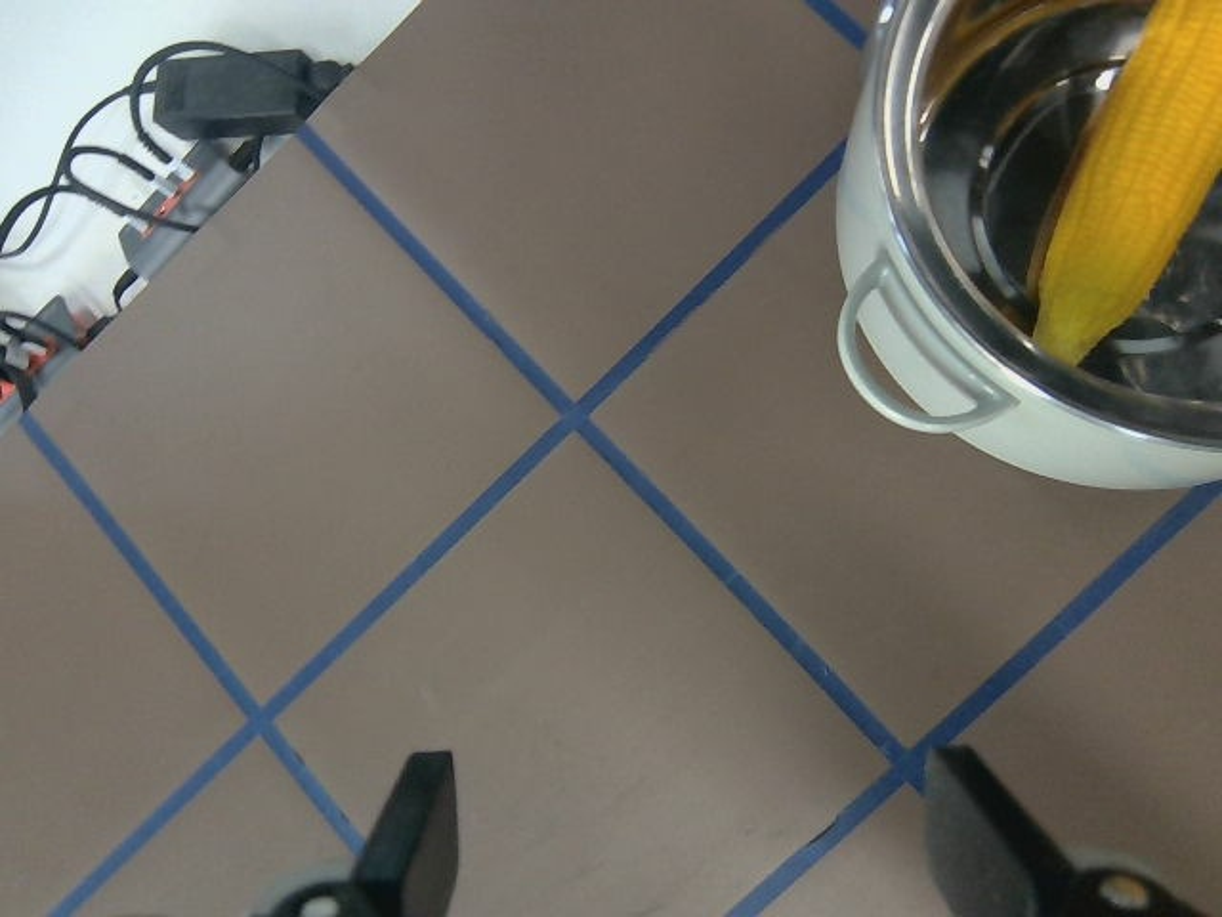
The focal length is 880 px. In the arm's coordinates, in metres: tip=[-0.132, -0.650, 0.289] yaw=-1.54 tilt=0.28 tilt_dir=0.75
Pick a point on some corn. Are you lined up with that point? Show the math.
Corn: pixel (1152, 157)
Where the gripper would land: (748, 634)
Offset right in the image ~ 0.162 m
Offset up in the image ~ 0.190 m
Image right, in the arm's axes = (cos(yaw), sin(yaw)) = (cos(-1.54), sin(-1.54)) = (0.031, -1.000)
Image up, in the arm's axes = (-sin(yaw), cos(yaw)) = (1.000, 0.031)
Move = offset right * image right + offset up * image up = 0.162 * (0.031, -1.000) + 0.190 * (1.000, 0.031) = (0.195, -0.156) m
Target = tip + move = (-0.132, -0.650) + (0.195, -0.156) = (0.063, -0.806) m
Distance to move = sqrt(0.195**2 + (-0.156)**2) = 0.250 m
Lined up (within 0.02 m)? 0.250 >= 0.02, so no
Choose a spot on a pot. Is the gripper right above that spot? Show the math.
Pot: pixel (982, 94)
Where the gripper would land: (748, 634)
Offset right in the image ~ 0.110 m
Offset up in the image ~ 0.240 m
Image right, in the arm's axes = (cos(yaw), sin(yaw)) = (cos(-1.54), sin(-1.54)) = (0.031, -1.000)
Image up, in the arm's axes = (-sin(yaw), cos(yaw)) = (1.000, 0.031)
Move = offset right * image right + offset up * image up = 0.110 * (0.031, -1.000) + 0.240 * (1.000, 0.031) = (0.243, -0.103) m
Target = tip + move = (-0.132, -0.650) + (0.243, -0.103) = (0.111, -0.753) m
Distance to move = sqrt(0.243**2 + (-0.103)**2) = 0.264 m
Lined up (within 0.02 m)? 0.264 >= 0.02, so no
